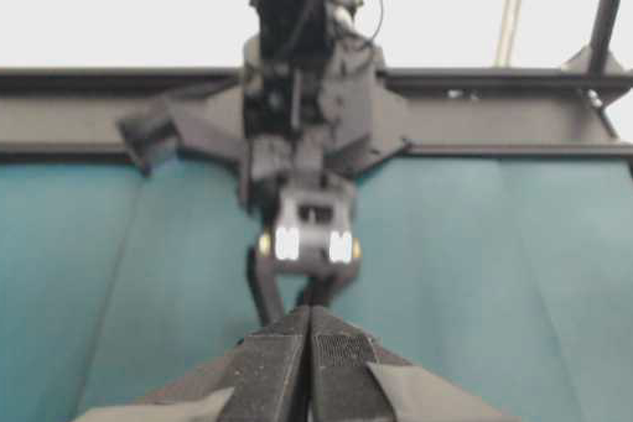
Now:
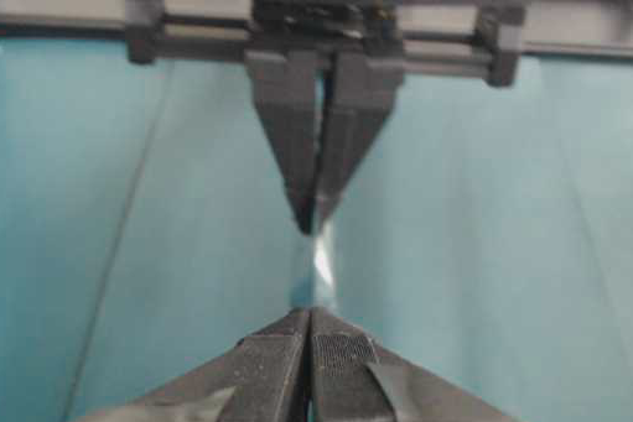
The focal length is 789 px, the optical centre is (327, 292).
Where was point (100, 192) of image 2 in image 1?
[70, 318]
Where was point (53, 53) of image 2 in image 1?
[24, 178]
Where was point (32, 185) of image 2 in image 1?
[2, 314]
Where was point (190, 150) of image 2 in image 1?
[158, 270]
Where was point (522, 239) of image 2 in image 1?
[489, 345]
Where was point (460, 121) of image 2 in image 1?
[423, 227]
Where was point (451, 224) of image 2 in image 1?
[419, 333]
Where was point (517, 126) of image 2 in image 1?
[479, 229]
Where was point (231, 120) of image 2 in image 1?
[199, 238]
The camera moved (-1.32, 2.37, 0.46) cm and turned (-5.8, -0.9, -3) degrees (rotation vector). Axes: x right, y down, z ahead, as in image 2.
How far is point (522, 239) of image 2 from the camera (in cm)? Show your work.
Match in image 1: (489, 345)
Lens distortion: small
Corrected for the turn = (489, 345) rotated by (5.8, 0.9, 3) degrees = (501, 274)
Disparity in y = 274 - 239 = 35 px
Pixels from centre = 274 - 292 = -18 px
Depth = (focal length · move down - pixels from centre · move ahead) / disparity = (789 · 2.37 - (-18) · 0.46) / 35 = (1869.93 - (-8.28)) / 35 = 1878.21 / 35 = 53.7 cm
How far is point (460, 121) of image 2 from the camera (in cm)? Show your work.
Match in image 1: (423, 227)
Lens distortion: small
Corrected for the turn = (423, 227) rotated by (5.8, 0.9, 3) degrees = (442, 151)
Disparity in y = 151 - 121 = 30 px
Pixels from centre = 151 - 292 = -141 px
Depth = (focal length · move down - pixels from centre · move ahead) / disparity = (789 · 2.37 - (-141) · 0.46) / 30 = (1869.93 - (-64.86)) / 30 = 1934.79 / 30 = 64.5 cm
